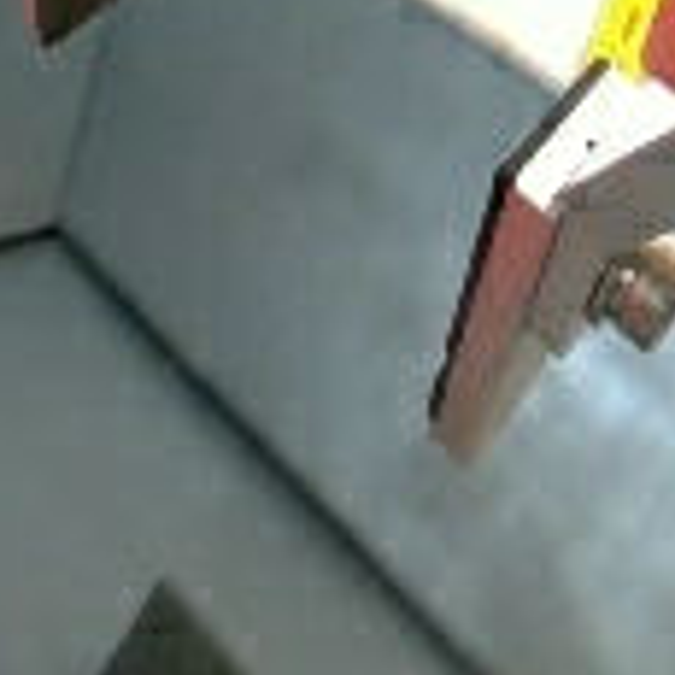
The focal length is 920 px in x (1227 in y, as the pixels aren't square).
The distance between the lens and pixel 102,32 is 0.541m.
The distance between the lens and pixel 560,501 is 0.418m.
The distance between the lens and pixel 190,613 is 0.312m.
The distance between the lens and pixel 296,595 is 0.398m.
